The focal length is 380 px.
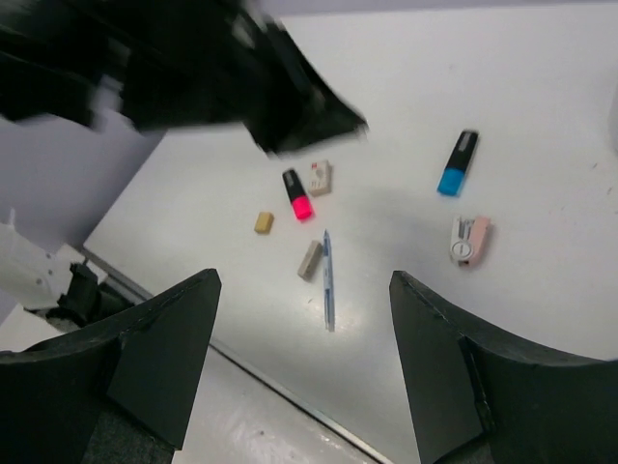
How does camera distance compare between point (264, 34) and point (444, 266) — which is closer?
point (264, 34)

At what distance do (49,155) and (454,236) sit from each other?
76.2 centimetres

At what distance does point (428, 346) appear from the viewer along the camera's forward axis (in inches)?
3.84

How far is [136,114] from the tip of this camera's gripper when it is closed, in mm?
172

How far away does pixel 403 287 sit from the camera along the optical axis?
12.7cm

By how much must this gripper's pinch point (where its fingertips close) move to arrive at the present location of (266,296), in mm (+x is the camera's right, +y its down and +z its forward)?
(-68, 77, 393)

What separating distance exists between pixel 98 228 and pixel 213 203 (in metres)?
0.303

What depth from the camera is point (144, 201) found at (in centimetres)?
77.3

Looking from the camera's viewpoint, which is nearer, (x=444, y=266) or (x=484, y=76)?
(x=444, y=266)

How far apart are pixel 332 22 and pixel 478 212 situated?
56.9 centimetres

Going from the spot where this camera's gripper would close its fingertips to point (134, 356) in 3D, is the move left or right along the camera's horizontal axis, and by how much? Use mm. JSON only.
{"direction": "left", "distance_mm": 34}

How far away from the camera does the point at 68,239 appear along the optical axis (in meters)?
0.805

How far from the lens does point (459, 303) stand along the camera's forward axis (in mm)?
432

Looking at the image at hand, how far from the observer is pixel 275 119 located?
1.009ft

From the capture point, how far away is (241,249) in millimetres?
602

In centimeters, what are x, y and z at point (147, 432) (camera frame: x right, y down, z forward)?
(-4.0, 4.8, 8.9)

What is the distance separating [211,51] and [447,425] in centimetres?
21.8

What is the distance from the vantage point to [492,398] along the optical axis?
6.1 centimetres

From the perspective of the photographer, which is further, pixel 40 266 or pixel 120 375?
pixel 40 266

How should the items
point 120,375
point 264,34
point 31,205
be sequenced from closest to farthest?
1. point 120,375
2. point 264,34
3. point 31,205

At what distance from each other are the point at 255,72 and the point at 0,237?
36.0cm

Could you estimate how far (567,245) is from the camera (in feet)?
1.360

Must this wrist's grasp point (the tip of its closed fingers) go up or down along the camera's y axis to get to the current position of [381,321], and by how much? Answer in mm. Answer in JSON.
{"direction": "down", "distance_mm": 92}

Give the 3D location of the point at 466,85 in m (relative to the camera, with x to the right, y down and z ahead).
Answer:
(0.230, -0.221, 0.581)

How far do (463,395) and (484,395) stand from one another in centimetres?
1.0

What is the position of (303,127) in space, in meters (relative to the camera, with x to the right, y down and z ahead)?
(-0.011, -0.081, 0.302)

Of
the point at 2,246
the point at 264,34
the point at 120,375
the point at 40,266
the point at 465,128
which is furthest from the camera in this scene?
the point at 465,128
